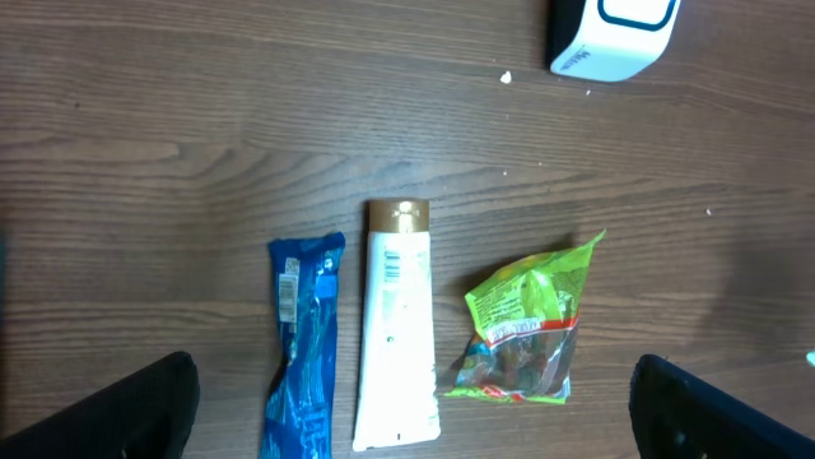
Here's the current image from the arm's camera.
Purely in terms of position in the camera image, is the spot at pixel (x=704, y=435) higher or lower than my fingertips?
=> The spot at pixel (x=704, y=435) is lower in the camera image.
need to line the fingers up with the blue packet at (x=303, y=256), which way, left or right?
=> Left, I think.
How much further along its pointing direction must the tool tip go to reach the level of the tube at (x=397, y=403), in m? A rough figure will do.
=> 0.18 m from the fingertips.
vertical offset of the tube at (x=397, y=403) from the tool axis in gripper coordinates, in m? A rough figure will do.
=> It's 0.21 m down.
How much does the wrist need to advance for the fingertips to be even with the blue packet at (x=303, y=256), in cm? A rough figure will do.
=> Approximately 21 cm.
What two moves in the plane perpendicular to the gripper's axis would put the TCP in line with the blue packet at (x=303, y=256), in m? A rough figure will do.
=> Shift 0.08 m left and 0.09 m down.
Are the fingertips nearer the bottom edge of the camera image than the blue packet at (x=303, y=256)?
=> Yes.
